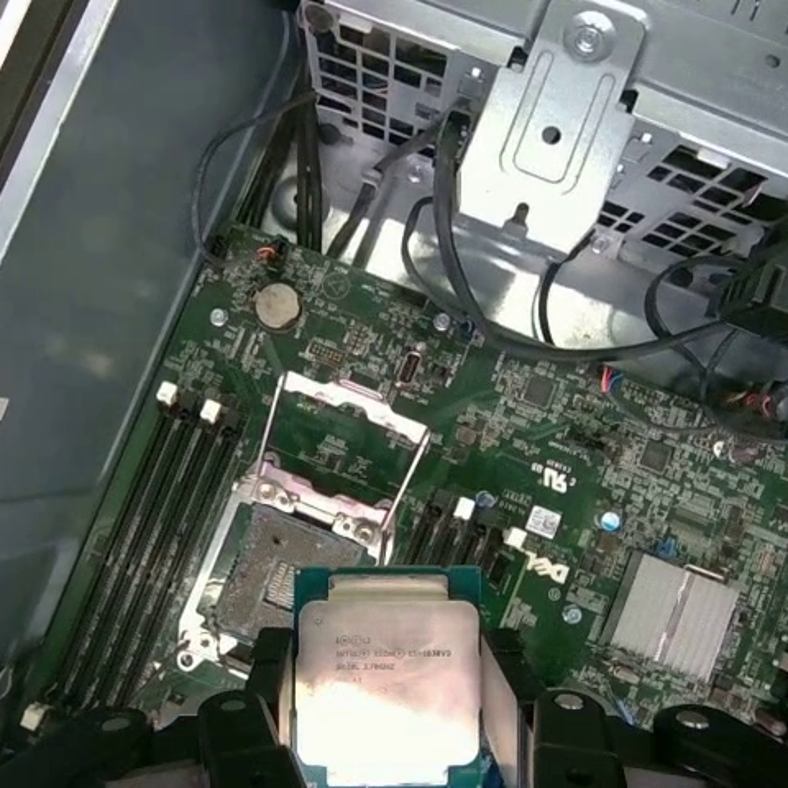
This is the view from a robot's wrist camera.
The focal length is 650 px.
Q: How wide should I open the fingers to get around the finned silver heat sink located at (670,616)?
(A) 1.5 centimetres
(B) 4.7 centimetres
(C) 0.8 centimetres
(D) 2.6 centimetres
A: B
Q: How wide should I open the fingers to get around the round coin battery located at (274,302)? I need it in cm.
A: 2.0 centimetres
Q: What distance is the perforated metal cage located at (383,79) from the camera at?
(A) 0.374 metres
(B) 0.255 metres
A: B
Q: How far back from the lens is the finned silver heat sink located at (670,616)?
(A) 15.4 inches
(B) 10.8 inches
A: B
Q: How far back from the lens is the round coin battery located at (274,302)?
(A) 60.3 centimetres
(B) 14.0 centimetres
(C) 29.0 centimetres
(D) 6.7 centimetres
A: C
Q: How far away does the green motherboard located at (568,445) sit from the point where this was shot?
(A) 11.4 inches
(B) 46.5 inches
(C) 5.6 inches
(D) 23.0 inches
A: A
